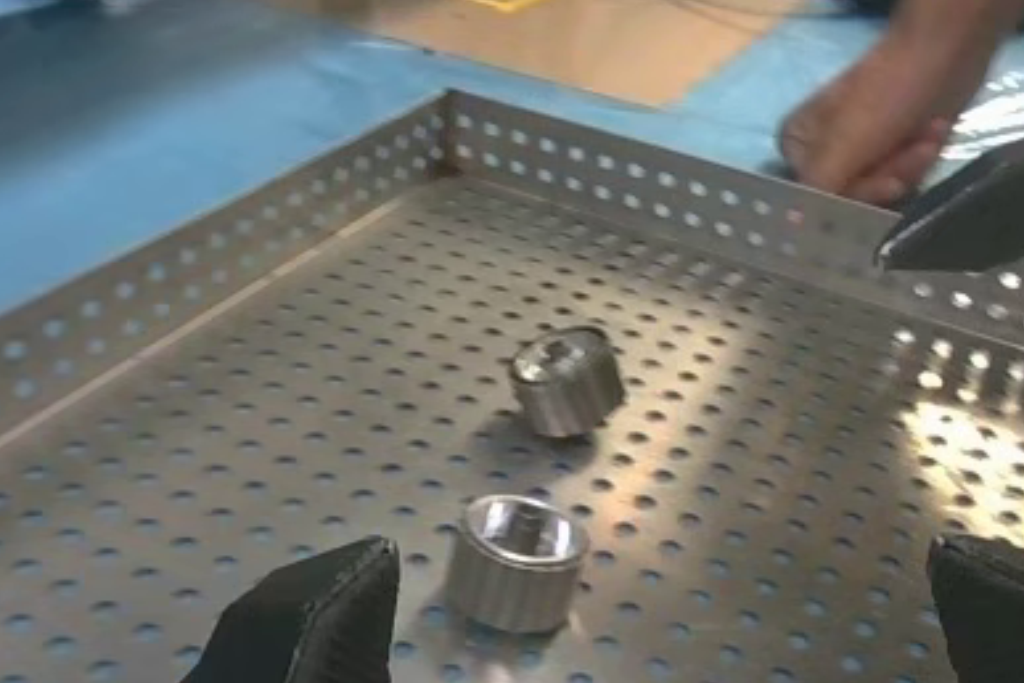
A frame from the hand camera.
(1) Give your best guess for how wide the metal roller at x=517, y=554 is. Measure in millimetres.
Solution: approximately 31 millimetres
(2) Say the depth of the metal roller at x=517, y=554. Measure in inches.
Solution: approximately 10.2 inches
